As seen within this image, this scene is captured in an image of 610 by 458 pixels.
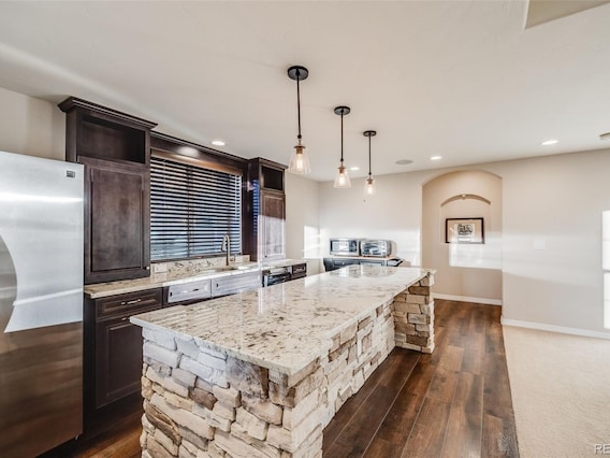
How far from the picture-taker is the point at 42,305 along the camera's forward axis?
1783mm

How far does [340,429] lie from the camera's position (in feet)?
6.33

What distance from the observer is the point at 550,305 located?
147 inches

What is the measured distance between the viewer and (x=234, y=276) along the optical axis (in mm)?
3218

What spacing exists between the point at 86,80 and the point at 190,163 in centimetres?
145

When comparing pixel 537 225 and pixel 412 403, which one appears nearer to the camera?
pixel 412 403

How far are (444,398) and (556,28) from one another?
8.55 ft

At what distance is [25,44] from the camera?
1.69m

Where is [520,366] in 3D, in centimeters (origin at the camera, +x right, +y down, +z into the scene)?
(222, 141, 274)

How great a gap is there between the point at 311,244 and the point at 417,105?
372 cm

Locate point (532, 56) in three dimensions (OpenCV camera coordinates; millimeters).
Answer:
(1406, -1063, 1645)

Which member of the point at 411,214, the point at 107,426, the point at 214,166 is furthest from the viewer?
the point at 411,214

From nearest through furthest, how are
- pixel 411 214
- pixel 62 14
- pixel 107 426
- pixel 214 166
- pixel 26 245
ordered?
pixel 62 14, pixel 26 245, pixel 107 426, pixel 214 166, pixel 411 214

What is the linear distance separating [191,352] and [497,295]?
5.54m

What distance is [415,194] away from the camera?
4928 mm

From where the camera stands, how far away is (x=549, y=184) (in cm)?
376

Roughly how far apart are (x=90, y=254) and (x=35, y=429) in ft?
3.78

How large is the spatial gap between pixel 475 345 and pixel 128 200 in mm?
4028

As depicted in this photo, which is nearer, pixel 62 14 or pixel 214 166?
pixel 62 14

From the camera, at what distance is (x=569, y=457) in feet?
5.36

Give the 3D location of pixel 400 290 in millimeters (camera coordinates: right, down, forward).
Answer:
(706, 455, 2015)

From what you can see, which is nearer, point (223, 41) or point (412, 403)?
point (223, 41)

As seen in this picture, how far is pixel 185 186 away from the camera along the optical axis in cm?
346
